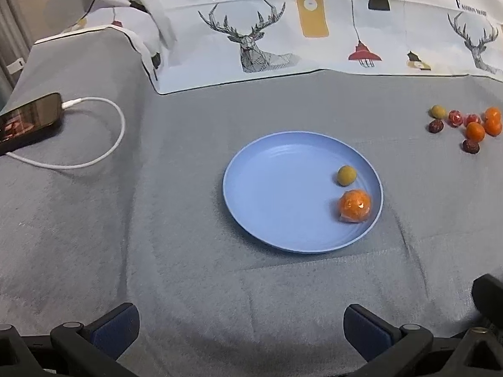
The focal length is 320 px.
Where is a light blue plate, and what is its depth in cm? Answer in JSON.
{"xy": [274, 194], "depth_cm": 39.8}
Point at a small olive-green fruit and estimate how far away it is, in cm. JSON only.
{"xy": [347, 175], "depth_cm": 38.9}
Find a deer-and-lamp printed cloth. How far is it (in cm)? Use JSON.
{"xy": [338, 33], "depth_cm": 58.3}
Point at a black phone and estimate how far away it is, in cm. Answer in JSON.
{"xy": [5, 132], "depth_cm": 26.2}
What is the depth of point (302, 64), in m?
0.576
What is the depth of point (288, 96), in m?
0.525
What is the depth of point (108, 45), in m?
0.403
